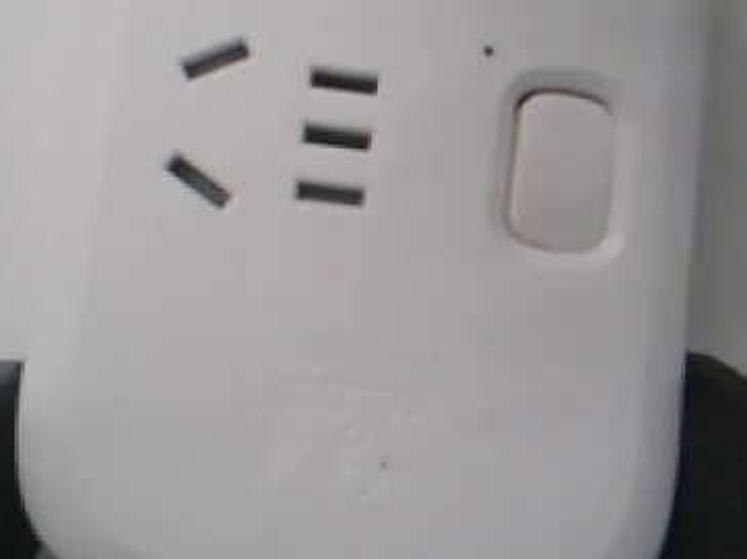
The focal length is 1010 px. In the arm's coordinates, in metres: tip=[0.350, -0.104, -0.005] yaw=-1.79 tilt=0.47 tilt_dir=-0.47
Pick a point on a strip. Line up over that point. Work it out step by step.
Strip: pixel (366, 374)
Going straight down, the gripper lands at: (355, 472)
Error right in the image ≈ -0.001 m
Error up in the image ≈ 0.013 m
Image right, in the arm's axes = (cos(yaw), sin(yaw)) = (cos(-1.79), sin(-1.79)) = (-0.217, -0.976)
Image up, in the arm's axes = (-sin(yaw), cos(yaw)) = (0.976, -0.217)
Move = error right × image right + error up × image up = -0.001 × (-0.217, -0.976) + 0.013 × (0.976, -0.217) = (0.013, -0.002) m
Goal = tip + move = (0.350, -0.104) + (0.013, -0.002) = (0.363, -0.106) m
Distance to move = √(0.013² + (-0.002)²) = 0.013 m
Already lined up (within 0.02 m)? 0.013 < 0.02, so yes
